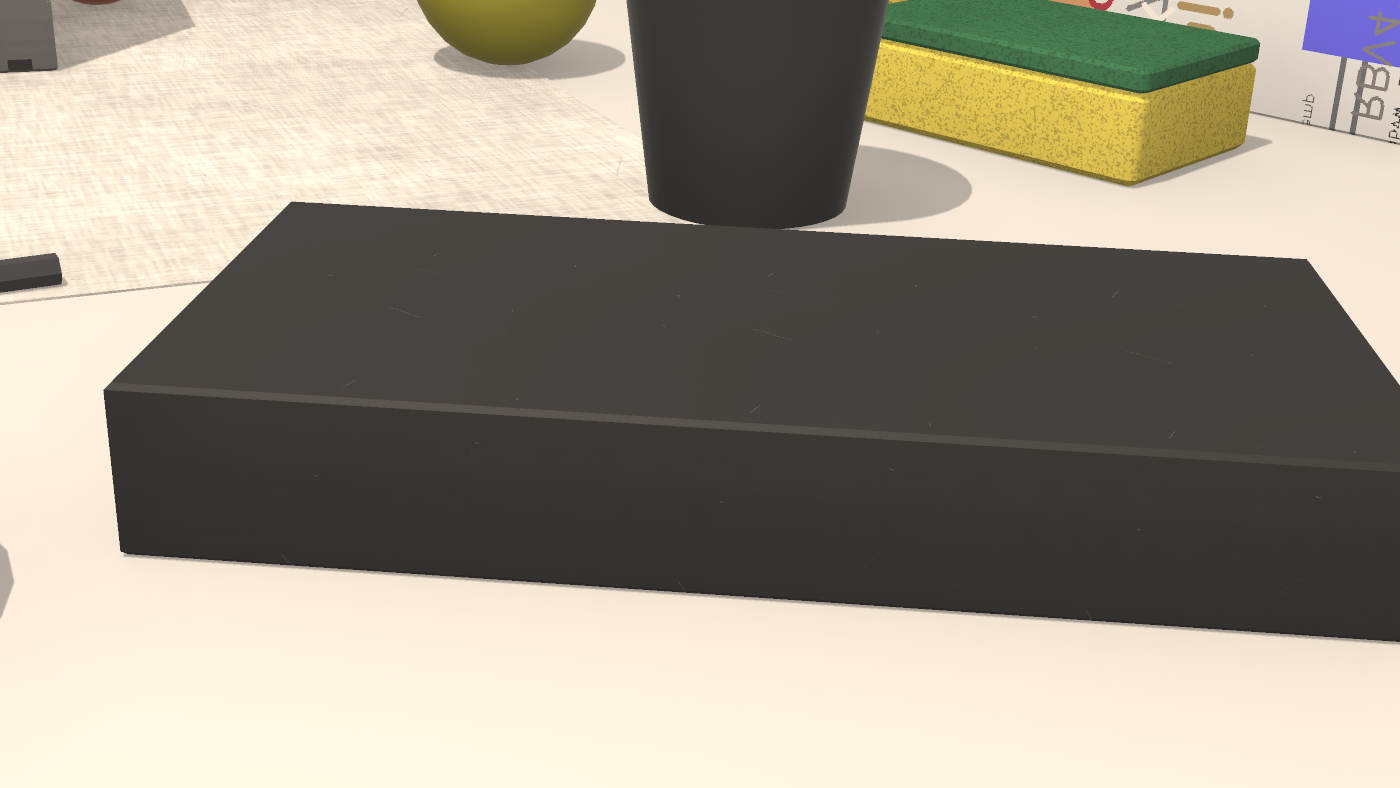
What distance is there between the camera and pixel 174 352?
254mm

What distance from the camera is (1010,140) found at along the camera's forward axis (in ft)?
1.518

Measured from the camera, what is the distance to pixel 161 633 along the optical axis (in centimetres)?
23.4

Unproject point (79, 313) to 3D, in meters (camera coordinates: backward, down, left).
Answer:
(-0.340, -0.015, 0.119)

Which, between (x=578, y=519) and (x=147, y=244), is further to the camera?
(x=147, y=244)

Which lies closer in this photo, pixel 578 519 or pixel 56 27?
pixel 578 519

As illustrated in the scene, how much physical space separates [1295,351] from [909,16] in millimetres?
237

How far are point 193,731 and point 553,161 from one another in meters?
0.254

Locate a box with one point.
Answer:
(774,420)

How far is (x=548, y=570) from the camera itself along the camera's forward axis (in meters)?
0.248

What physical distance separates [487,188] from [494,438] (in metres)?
0.191

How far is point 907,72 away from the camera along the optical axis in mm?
480

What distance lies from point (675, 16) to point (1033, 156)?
121mm

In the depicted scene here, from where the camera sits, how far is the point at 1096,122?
0.444 m

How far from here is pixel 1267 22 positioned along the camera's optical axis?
50.9 cm

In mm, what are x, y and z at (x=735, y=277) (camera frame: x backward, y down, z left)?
(-292, -19, -6)

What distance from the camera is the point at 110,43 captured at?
55.1cm

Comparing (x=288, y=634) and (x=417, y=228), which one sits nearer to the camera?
(x=288, y=634)
